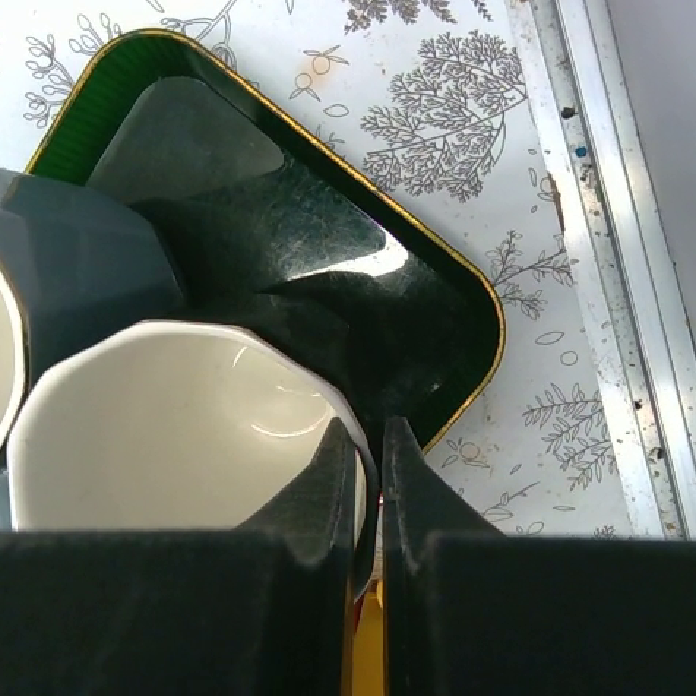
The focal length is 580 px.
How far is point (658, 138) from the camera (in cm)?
22.0
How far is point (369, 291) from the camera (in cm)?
22.6
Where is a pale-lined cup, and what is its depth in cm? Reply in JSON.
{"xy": [187, 421], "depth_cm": 16.6}
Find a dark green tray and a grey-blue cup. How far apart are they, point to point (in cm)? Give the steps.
Dark green tray: pixel (304, 261), depth: about 22.7 cm
Grey-blue cup: pixel (70, 275), depth: about 14.5 cm
Difference in the image plane: about 5.2 cm
Depth difference = 22.7 - 14.5 = 8.2 cm
Distance = sqrt(difference in the image plane^2 + depth difference^2) = sqrt(5.2^2 + 8.2^2) = 9.7 cm
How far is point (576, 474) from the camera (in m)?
0.235
